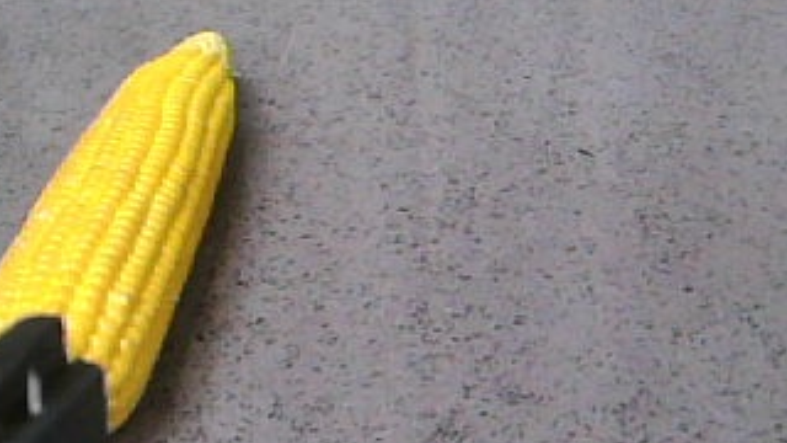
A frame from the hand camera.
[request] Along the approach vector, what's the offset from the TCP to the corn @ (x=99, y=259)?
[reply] 19.4 centimetres.
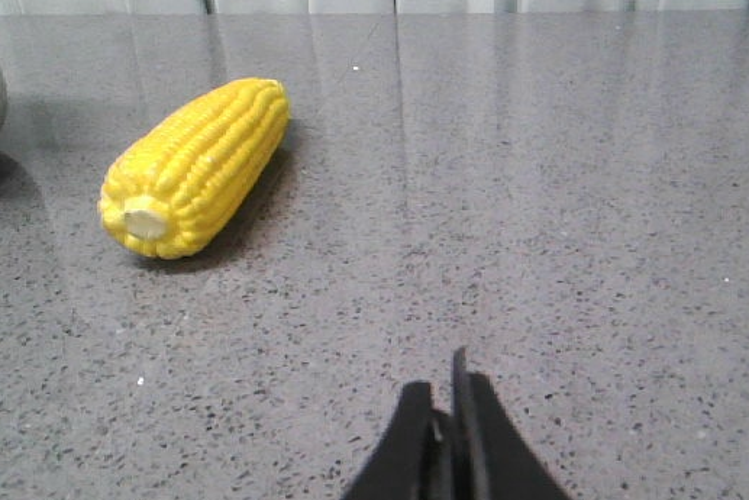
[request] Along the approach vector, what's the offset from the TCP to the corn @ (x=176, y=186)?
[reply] 17.6 centimetres.
